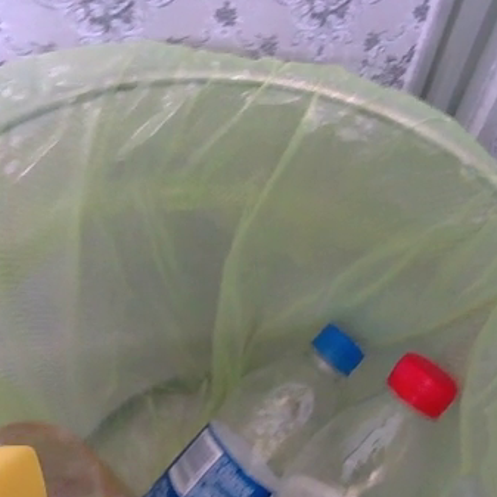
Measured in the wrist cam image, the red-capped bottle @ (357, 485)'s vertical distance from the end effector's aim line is 16.5 centimetres down.
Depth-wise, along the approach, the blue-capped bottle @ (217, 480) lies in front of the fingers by 16.9 centimetres.
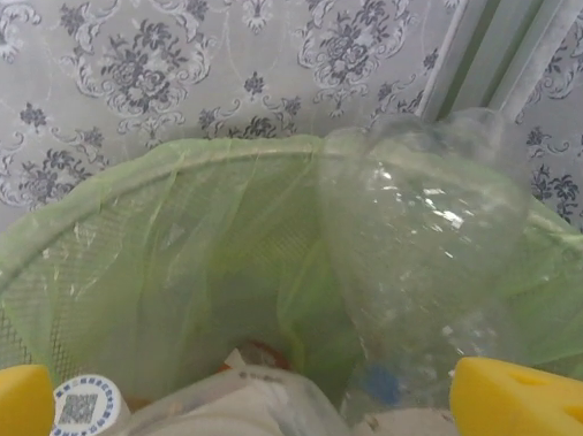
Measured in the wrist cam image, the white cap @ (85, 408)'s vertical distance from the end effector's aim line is 6.3 centimetres down.
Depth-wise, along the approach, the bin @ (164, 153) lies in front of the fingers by 11.4 centimetres.
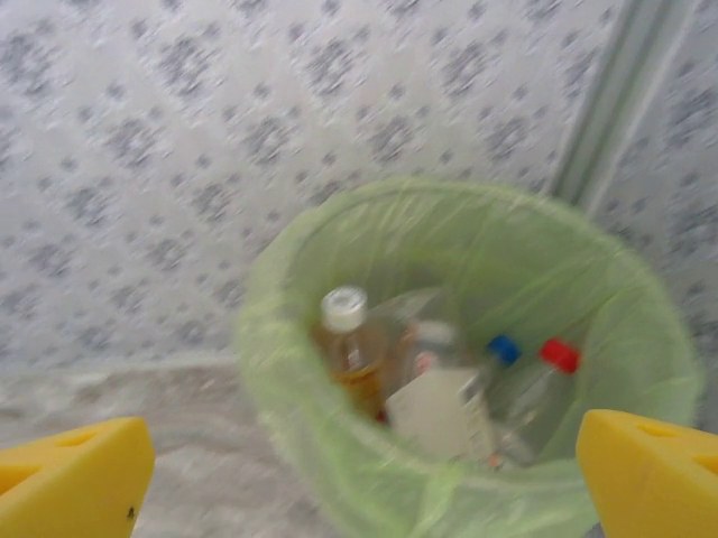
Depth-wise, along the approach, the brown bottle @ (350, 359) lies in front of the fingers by 18.5 centimetres.
